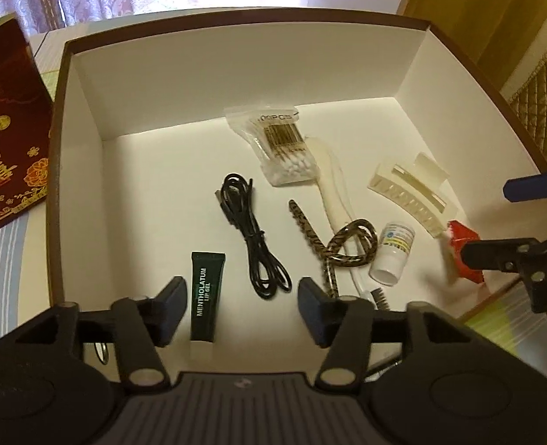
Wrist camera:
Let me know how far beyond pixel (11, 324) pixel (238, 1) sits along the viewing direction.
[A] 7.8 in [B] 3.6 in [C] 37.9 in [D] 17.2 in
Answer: [C]
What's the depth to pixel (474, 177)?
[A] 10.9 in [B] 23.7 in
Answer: [A]
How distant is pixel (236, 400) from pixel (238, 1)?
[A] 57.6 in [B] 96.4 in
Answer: [A]
